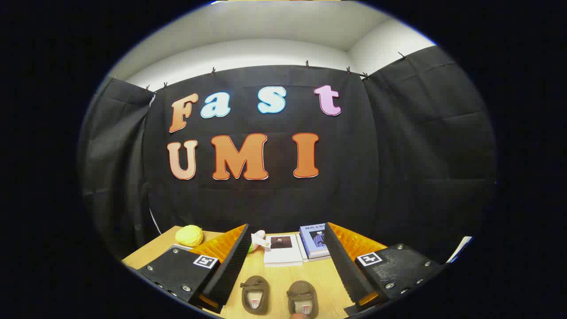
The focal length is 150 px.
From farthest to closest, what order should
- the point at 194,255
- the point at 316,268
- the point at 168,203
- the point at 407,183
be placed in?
1. the point at 168,203
2. the point at 407,183
3. the point at 316,268
4. the point at 194,255

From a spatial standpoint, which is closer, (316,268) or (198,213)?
(316,268)

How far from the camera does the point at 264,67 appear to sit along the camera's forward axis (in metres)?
0.856

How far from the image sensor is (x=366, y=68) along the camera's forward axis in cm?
94.4

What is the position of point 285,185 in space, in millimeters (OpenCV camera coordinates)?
(-10, 139, 869)

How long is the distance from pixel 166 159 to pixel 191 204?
428 mm

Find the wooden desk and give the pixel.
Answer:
(283, 277)

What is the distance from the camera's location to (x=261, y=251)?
0.585m

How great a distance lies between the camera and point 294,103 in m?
0.869

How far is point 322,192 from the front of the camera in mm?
889

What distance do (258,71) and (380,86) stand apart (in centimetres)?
96.4

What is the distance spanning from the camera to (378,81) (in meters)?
0.815

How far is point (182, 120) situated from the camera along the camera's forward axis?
80.7 cm

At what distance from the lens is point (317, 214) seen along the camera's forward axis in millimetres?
886

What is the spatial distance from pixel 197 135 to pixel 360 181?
1151 mm

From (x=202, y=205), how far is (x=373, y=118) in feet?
4.692

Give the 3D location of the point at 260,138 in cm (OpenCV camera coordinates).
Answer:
(-16.1, -18.8, 84.7)

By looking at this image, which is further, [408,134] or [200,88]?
[200,88]
